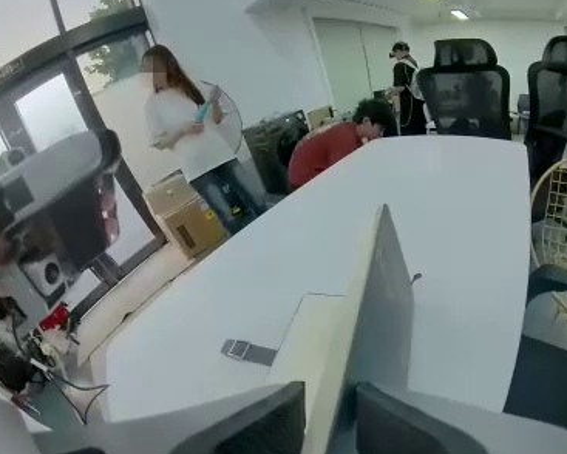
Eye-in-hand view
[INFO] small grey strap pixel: (247, 349)
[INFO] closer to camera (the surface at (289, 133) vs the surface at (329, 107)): The surface at (289, 133).
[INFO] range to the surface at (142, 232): 2.9 m.
